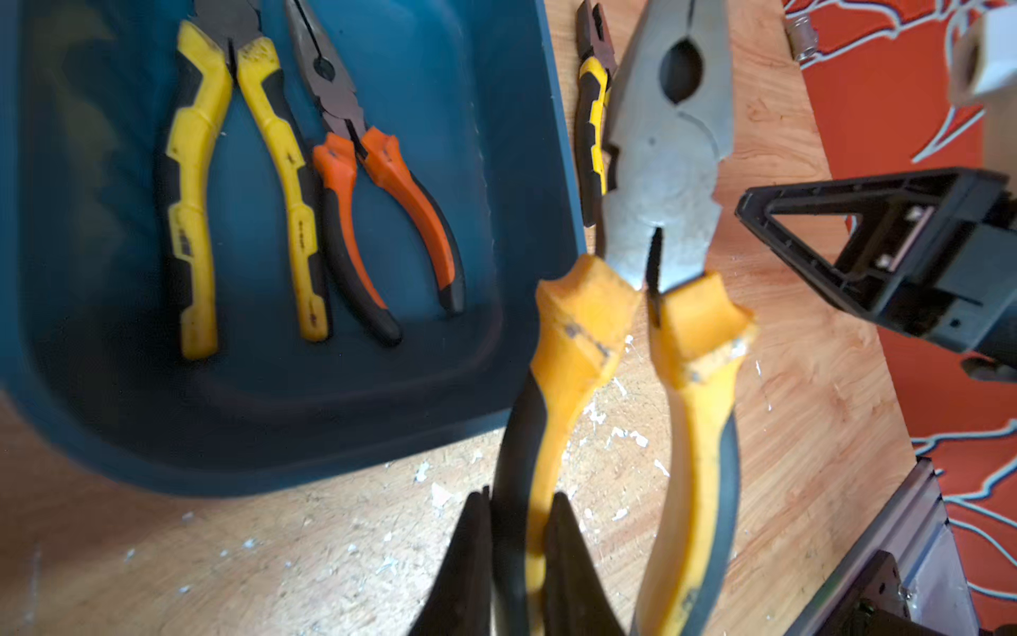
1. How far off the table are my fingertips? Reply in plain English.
The fingertips are 8.9 cm off the table.
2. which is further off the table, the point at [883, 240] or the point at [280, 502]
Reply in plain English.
The one that's higher is the point at [883, 240].
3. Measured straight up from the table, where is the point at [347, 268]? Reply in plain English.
The point at [347, 268] is 1.7 cm above the table.
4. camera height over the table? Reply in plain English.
The camera is 18.0 cm above the table.
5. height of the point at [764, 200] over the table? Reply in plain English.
Measured up from the table, the point at [764, 200] is at 8.6 cm.
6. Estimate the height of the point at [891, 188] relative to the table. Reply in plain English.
The point at [891, 188] is 13.1 cm above the table.
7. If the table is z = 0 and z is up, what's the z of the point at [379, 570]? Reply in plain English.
Measured up from the table, the point at [379, 570] is at 0.0 cm.
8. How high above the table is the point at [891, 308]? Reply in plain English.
The point at [891, 308] is 12.0 cm above the table.
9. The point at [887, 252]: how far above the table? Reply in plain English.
The point at [887, 252] is 12.5 cm above the table.
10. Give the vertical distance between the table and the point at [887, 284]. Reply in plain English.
The point at [887, 284] is 12.3 cm above the table.
